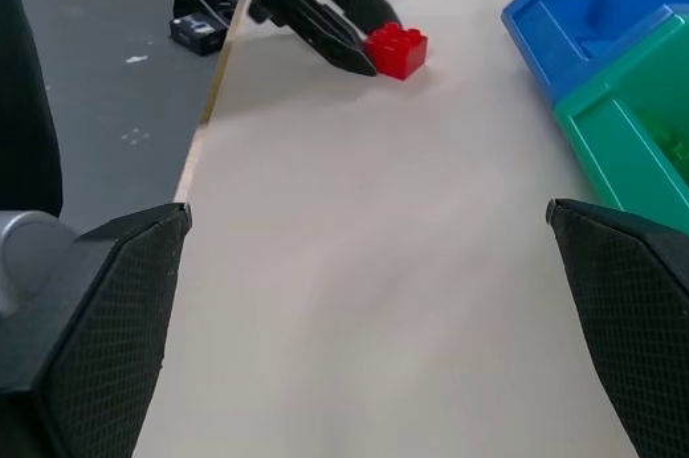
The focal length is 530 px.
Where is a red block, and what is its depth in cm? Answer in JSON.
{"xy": [395, 49], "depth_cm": 31.9}
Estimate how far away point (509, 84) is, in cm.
32.6
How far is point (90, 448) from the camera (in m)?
0.061
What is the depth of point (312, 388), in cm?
17.0
